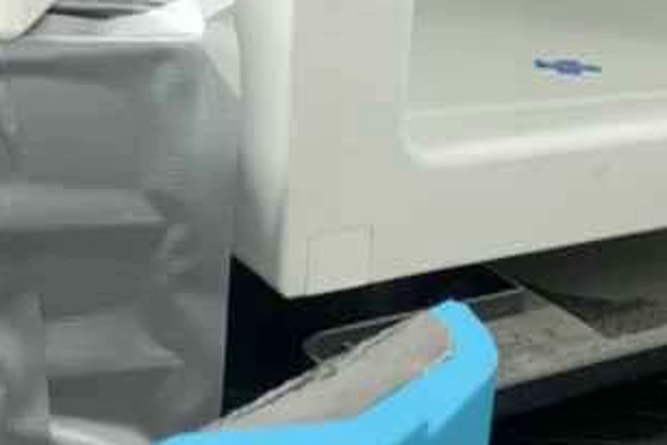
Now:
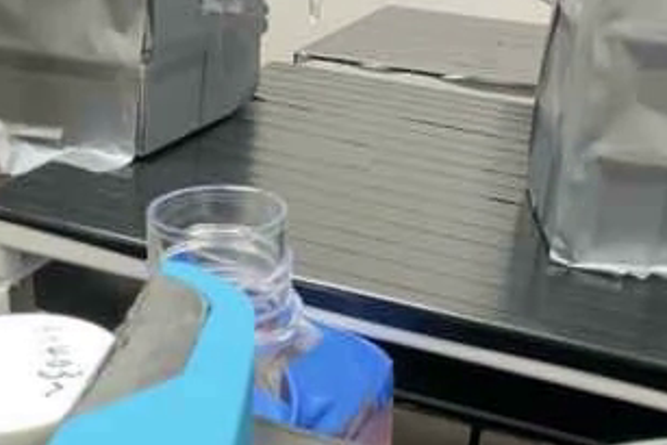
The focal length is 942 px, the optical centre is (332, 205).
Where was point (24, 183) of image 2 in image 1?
out of view
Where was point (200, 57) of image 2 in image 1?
out of view
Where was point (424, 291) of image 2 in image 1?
out of view
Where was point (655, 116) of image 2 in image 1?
out of view
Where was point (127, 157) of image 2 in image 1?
out of view
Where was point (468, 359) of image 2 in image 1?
out of view
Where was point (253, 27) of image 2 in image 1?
out of view
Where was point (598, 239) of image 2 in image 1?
out of view
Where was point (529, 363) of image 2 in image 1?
out of view
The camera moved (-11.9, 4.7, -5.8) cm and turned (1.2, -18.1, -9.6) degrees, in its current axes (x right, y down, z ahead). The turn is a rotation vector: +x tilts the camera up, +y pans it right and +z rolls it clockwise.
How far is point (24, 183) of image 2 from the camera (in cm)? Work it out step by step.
In image 1: out of view, so can't triangulate
Estimated depth: about 32.5 cm
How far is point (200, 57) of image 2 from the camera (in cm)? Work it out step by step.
In image 1: out of view, so can't triangulate
Estimated depth: about 37.6 cm
